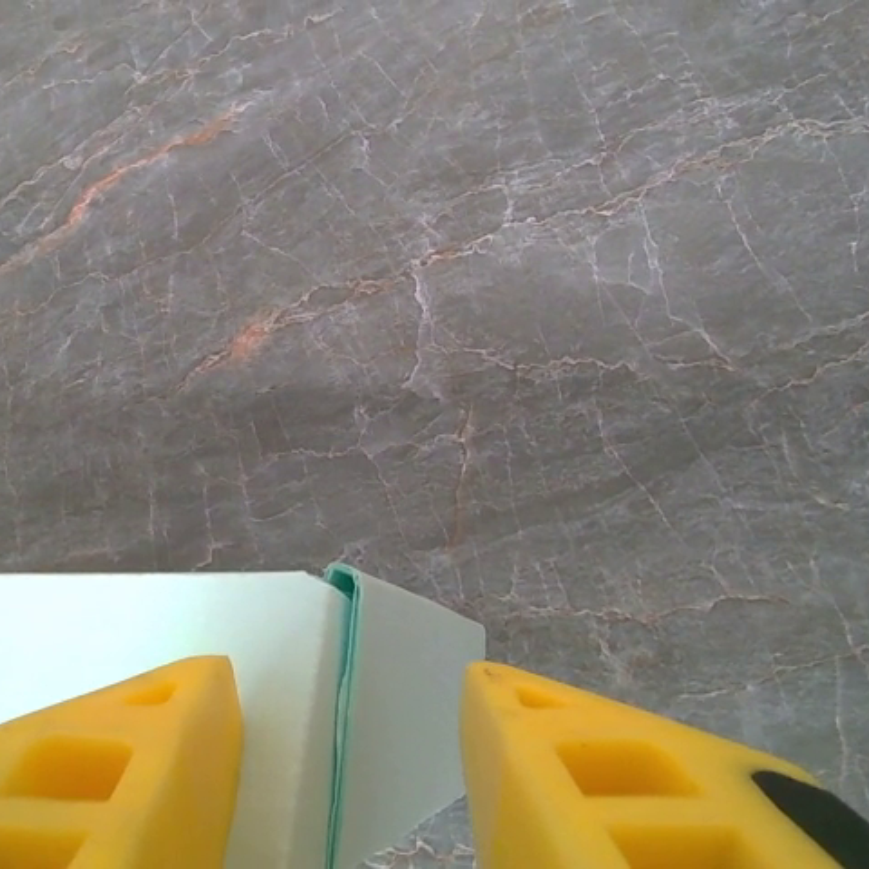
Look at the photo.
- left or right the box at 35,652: Left.
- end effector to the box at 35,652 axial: 0.020 metres.
